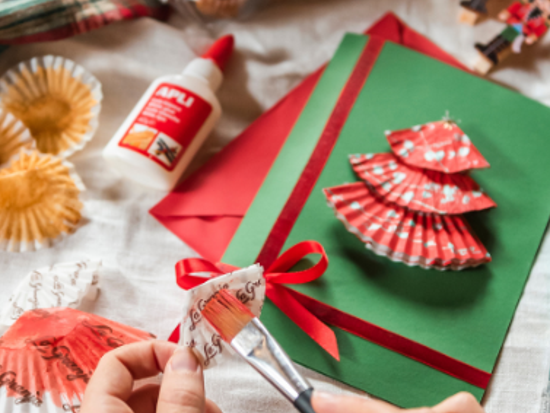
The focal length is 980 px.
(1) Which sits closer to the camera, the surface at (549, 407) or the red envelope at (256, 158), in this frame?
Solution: surface at (549, 407)
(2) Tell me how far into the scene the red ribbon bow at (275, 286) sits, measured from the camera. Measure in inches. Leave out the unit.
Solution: 18.3
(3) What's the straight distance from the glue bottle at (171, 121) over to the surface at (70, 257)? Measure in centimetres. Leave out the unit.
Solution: 8.3
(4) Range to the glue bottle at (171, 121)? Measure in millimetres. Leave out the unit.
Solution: 489
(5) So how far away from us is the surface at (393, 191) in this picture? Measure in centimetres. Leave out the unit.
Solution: 48.1
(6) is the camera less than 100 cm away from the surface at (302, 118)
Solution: yep
